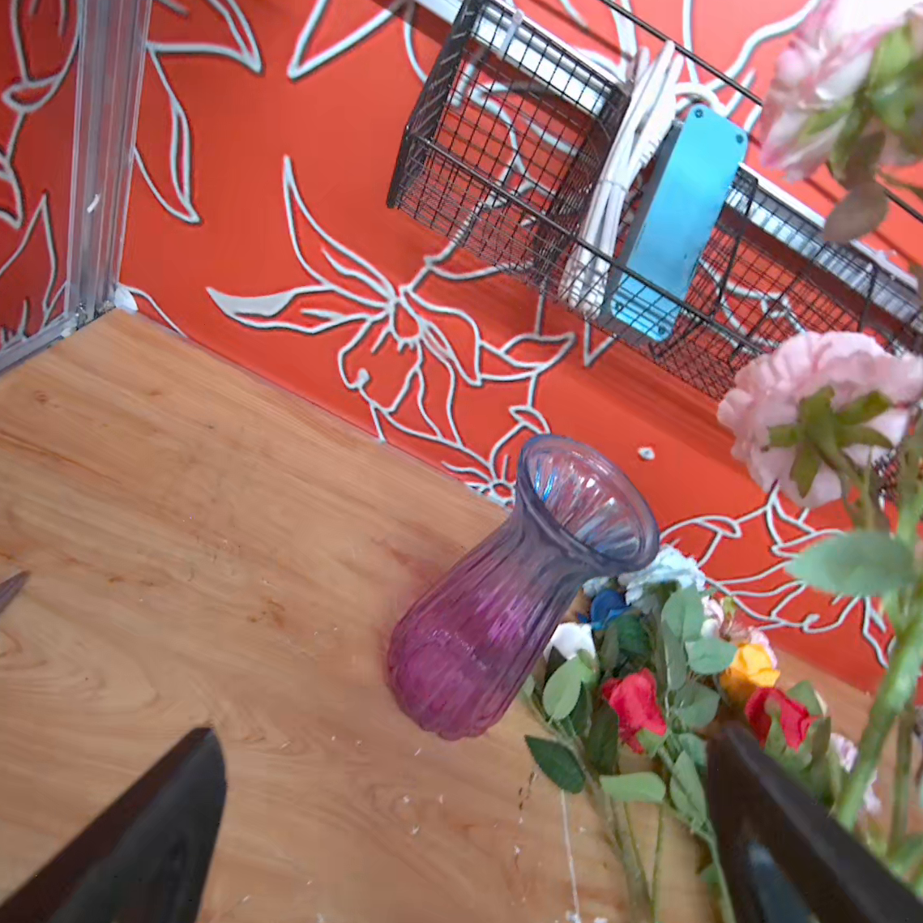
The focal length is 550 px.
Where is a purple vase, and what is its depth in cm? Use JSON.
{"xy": [445, 658], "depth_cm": 38.1}
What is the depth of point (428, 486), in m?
0.622
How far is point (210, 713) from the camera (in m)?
0.359
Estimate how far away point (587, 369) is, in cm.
58.7
